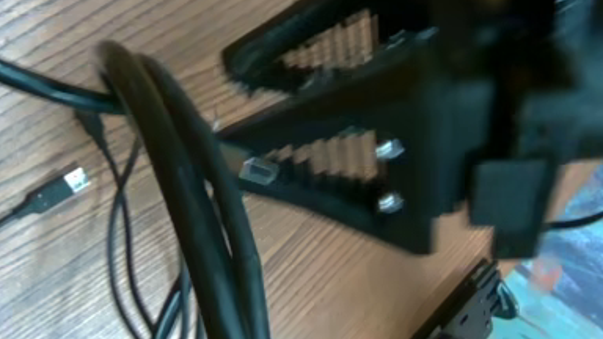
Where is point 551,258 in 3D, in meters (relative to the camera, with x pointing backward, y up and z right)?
(-1.141, -0.195, 0.545)

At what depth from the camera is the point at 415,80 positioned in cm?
12.4

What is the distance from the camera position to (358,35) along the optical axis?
0.623 feet

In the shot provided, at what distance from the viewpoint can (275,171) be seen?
6.52 inches

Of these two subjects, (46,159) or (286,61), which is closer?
(286,61)

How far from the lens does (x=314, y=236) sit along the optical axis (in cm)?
46.4

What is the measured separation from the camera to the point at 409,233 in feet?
0.524

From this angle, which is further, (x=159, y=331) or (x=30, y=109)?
(x=159, y=331)

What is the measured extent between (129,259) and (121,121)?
0.097 m

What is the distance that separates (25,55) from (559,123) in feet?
0.967

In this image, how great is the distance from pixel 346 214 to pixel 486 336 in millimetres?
535

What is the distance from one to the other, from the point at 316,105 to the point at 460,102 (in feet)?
0.123

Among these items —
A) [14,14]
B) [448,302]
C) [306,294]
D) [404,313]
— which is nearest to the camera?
[14,14]

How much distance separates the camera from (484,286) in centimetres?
61.3

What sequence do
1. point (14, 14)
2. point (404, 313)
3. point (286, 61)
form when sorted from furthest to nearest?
point (404, 313)
point (14, 14)
point (286, 61)

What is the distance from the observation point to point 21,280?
30.6cm

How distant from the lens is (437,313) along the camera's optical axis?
0.589 meters

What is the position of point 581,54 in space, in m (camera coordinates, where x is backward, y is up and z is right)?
(-0.140, 0.030, 0.073)

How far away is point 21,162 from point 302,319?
274 mm

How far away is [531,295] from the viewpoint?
48.10 inches

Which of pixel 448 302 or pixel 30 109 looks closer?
pixel 30 109

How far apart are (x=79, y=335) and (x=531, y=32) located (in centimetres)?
32.3

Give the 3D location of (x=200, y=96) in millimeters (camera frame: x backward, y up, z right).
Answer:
(-380, 54, -76)
